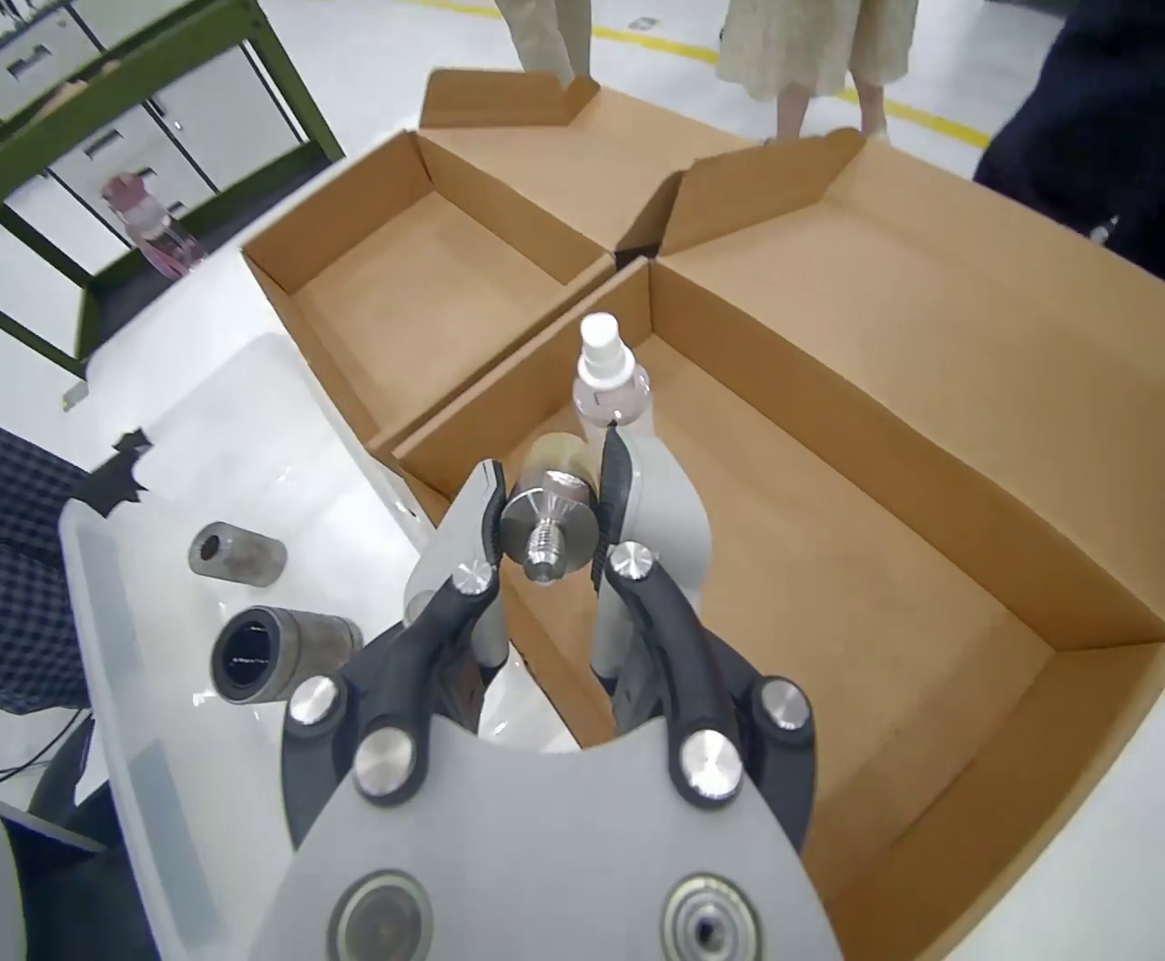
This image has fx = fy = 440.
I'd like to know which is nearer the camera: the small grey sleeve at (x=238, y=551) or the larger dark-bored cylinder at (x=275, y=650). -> The larger dark-bored cylinder
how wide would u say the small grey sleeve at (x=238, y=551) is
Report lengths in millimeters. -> 38mm
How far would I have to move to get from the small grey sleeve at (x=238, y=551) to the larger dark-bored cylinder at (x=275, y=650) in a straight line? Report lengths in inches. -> 4.1in
